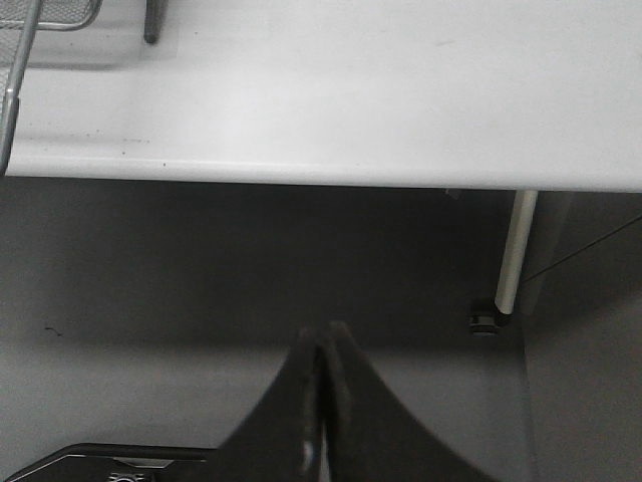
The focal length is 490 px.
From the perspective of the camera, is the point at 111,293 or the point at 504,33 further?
the point at 111,293

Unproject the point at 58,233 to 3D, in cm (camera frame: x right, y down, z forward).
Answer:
(-59.7, 0.9, 114.8)

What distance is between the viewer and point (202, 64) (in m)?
0.409

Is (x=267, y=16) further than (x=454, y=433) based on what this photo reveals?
No

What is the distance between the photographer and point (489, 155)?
1.278 feet

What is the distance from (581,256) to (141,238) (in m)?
0.894

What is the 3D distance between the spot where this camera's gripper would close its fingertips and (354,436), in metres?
0.047

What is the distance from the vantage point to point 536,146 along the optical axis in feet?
1.291

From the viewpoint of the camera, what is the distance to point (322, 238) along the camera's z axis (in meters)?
1.151

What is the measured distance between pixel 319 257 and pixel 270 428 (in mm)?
1067

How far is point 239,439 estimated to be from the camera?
0.070m

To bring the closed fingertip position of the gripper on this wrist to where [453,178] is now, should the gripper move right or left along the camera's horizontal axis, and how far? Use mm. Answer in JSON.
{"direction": "right", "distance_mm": 103}

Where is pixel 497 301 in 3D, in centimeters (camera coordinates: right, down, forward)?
(37.9, 15.3, 105.0)

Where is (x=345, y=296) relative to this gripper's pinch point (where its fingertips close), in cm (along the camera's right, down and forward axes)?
(6.0, 12.0, 100.0)

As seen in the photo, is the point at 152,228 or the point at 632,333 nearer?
the point at 632,333

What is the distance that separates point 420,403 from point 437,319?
181 mm

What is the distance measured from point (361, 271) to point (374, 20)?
758 millimetres

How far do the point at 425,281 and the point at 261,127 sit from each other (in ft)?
2.682

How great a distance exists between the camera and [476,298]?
1.121 meters

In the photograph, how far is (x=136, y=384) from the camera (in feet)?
3.449

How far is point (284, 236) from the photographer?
114.8 cm

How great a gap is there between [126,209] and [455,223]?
0.774 m

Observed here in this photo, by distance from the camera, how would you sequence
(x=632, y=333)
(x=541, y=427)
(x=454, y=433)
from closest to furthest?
1. (x=632, y=333)
2. (x=541, y=427)
3. (x=454, y=433)

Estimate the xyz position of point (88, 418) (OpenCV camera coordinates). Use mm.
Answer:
(-472, 388, 1027)

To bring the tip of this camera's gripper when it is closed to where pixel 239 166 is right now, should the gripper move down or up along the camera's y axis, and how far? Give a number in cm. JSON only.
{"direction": "up", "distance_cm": 8.1}

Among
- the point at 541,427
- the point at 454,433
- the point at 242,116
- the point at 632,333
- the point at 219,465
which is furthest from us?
the point at 454,433

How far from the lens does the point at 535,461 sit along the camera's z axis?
3.286 ft
